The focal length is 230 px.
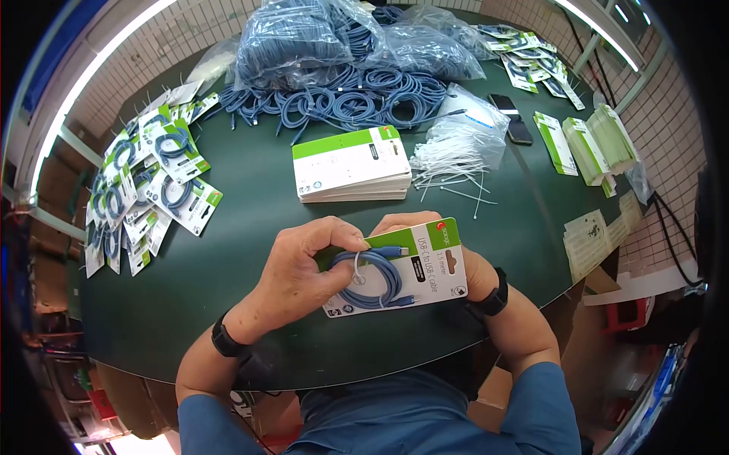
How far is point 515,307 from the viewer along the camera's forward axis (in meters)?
0.250

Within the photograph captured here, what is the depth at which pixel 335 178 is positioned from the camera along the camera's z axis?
35.1 cm

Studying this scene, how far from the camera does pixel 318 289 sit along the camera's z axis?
0.692 feet

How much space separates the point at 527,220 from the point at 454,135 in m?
0.219

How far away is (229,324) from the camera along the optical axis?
21.6 cm

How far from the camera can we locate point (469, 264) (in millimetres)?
255

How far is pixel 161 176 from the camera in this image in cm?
35.9

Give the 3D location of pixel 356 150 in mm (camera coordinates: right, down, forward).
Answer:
(-1, -120, 368)

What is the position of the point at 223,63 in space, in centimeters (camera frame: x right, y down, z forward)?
(-43.2, -52.0, 52.8)

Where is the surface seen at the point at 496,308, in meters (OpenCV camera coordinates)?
(0.183, 0.111, 0.252)

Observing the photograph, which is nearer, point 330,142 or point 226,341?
point 226,341

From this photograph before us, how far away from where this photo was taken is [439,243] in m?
0.218

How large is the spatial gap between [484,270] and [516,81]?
0.656 m

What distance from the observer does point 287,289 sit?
0.202 metres

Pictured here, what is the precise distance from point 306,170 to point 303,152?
3.7cm

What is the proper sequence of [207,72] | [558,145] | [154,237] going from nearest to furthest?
[154,237] → [558,145] → [207,72]

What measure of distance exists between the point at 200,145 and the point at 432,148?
52.8 centimetres

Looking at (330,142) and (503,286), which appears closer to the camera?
(503,286)

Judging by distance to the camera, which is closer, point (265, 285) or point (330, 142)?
point (265, 285)

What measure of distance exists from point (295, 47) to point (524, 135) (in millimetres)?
534

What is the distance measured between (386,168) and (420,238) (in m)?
0.167

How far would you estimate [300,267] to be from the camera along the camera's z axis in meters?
0.202

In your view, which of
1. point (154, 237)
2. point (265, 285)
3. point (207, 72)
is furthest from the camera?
point (207, 72)
